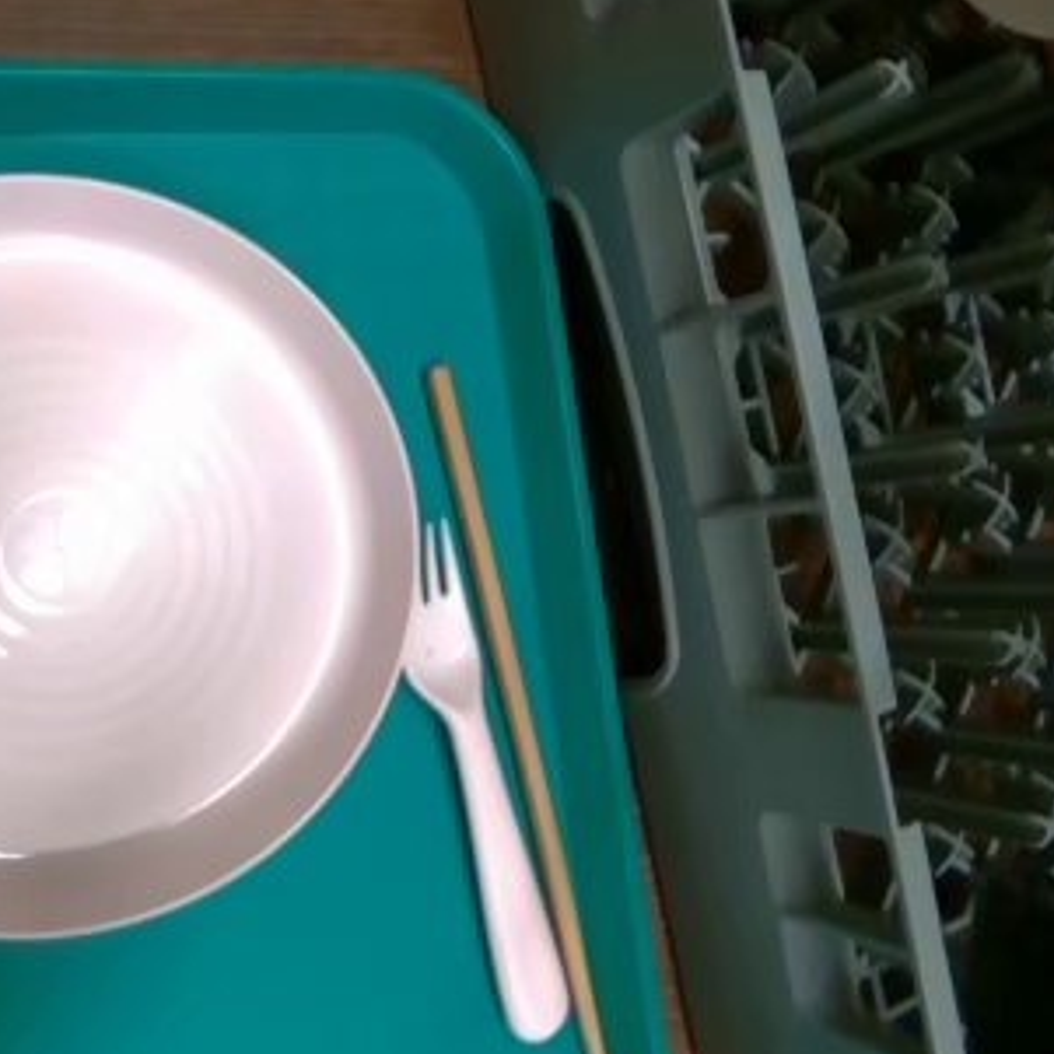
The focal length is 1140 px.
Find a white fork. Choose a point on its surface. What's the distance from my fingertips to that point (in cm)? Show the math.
Where the fingertips would meet: at (419, 909), depth ≈ 9.5 cm
White fork: at (439, 646), depth ≈ 33.0 cm
Ahead = object depth - fingertip depth = 33.0 - 9.5 = 23.5 cm
Right of the fingertips ≈ 0.3 cm
Down from the fingertips ≈ 0.6 cm
Total distance = sqrt(ahead^2 + right^2 + down^2) = sqrt(23.5^2 + 0.3^2 + 0.6^2) = 23.5 cm
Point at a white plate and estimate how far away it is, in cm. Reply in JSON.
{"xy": [26, 523], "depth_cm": 29.0}
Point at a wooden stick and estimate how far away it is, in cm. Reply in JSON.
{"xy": [439, 376], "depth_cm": 33.8}
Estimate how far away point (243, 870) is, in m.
0.290
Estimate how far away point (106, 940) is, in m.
0.296
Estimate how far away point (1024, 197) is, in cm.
40.9
